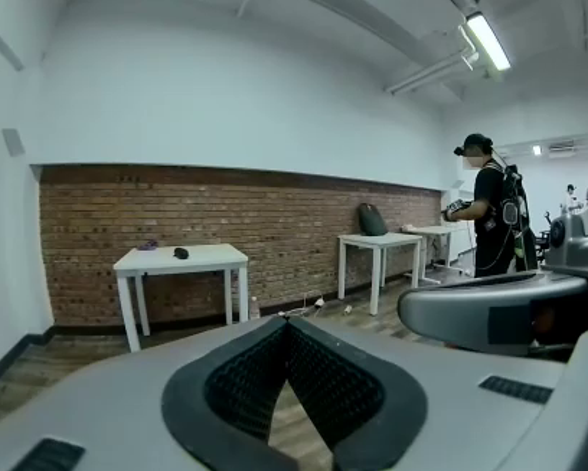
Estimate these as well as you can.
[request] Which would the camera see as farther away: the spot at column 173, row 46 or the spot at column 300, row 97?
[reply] spot at column 300, row 97
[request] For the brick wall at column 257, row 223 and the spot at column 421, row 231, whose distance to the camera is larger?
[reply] spot at column 421, row 231
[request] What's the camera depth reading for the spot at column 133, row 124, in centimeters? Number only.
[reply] 128
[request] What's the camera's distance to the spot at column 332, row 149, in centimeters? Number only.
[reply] 222
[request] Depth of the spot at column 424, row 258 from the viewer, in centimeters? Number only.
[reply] 297
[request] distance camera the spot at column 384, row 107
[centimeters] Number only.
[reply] 261
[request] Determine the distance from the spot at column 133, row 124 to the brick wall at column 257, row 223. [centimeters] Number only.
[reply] 136
